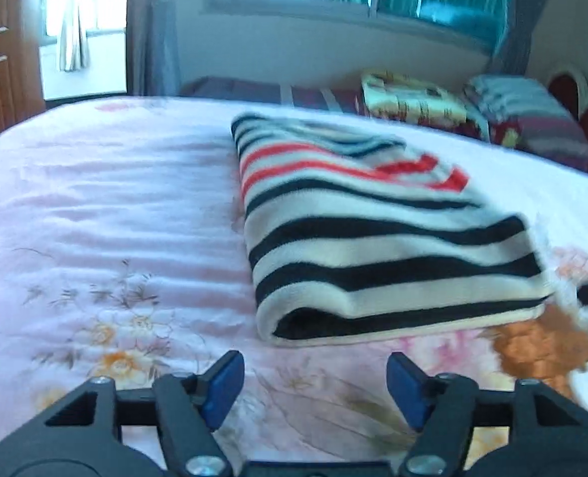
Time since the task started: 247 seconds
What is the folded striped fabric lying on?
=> A floral sheet
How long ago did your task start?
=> Your task started 247 seconds ago.
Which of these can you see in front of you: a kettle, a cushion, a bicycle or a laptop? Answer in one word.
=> Cushion
I'd like to know which is nearer the camera: point column 143, row 316 or the pink floral cotton sheet near column 75, row 210. Reply in plain English.
=> Point column 143, row 316, it seems.
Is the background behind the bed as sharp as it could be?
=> No, the background looks soft and somewhat blurry.
